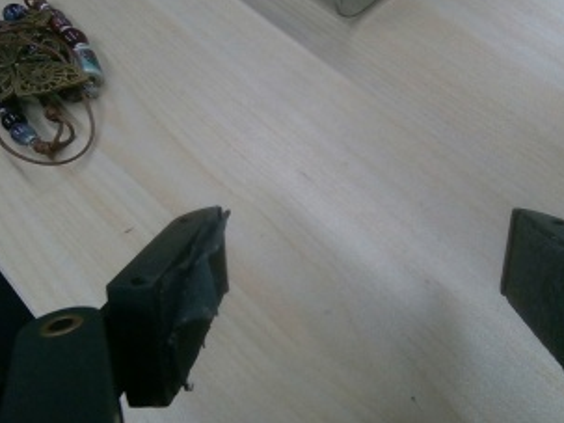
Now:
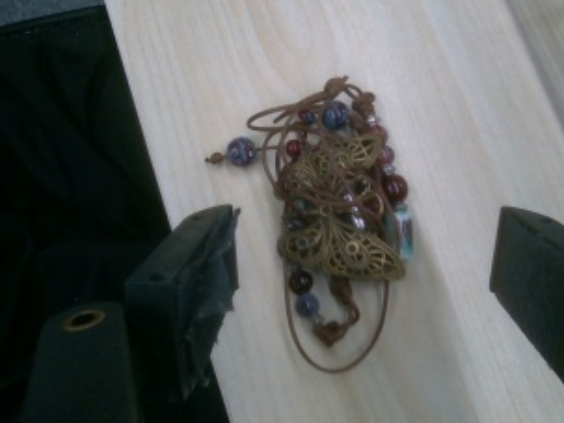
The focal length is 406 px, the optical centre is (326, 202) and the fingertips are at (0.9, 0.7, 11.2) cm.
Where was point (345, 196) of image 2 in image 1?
[24, 46]
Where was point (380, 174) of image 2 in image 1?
[56, 30]
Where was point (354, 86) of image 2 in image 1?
out of view
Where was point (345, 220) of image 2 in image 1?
[29, 62]
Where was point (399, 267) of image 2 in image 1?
[85, 76]
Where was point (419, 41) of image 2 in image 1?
out of view
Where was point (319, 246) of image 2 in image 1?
[9, 82]
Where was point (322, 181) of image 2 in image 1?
[4, 42]
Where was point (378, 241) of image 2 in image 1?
[59, 63]
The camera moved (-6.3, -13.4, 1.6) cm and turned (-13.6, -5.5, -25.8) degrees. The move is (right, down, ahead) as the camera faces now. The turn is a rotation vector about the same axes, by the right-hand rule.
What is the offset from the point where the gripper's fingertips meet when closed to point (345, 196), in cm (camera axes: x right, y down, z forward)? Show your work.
Same point in image 1: (24, 46)
Lens distortion: small
Without the rotation = (24, 46) rotated by (13.6, 5.5, 25.8) degrees = (163, -189)
Parallax in y = -189 - 196 = -385 px
Pixels from centre = -189 - 202 = -391 px
Depth = (focal length × move down - pixels from centre × move ahead) / parallax = (406 × (-13.4) - (-391) × 1.6) / (-385) = (-5440.4 - (-625.6)) / (-385) = -4814.8 / (-385) = 12.5 cm
Right of the camera = (x - centre x) × depth / focal length = (345 - 326) × 12.5 / 406 = 0.6 cm
Down from the camera = (y - centre y) × depth / focal length = (196 - 202) × 12.5 / 406 = -0.2 cm
Offset = (right, down, depth) - fingertips = (0.6, -0.2, 12.5) - (0.9, 0.7, 11.2) = (-0.3, -0.9, 1.3) cm
Between the fingers? maybe
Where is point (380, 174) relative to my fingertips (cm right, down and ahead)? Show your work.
Same point in image 1: (56, 30)
Lens distortion: small
Without the rotation = (56, 30) rotated by (13.6, 5.5, 25.8) degrees = (201, -195)
Parallax in y = -195 - 174 = -369 px
Pixels from centre = -195 - 202 = -397 px
Depth = (focal length × move down - pixels from centre × move ahead) / parallax = (406 × (-13.4) - (-397) × 1.6) / (-369) = (-5440.4 - (-635.2)) / (-369) = -4805.2 / (-369) = 13.0 cm
Right of the camera = (x - centre x) × depth / focal length = (380 - 326) × 13.0 / 406 = 1.7 cm
Down from the camera = (y - centre y) × depth / focal length = (174 - 202) × 13.0 / 406 = -0.9 cm
Offset = (right, down, depth) - fingertips = (1.7, -0.9, 13.0) - (0.9, 0.7, 11.2) = (0.8, -1.6, 1.8) cm
Between the fingers? no
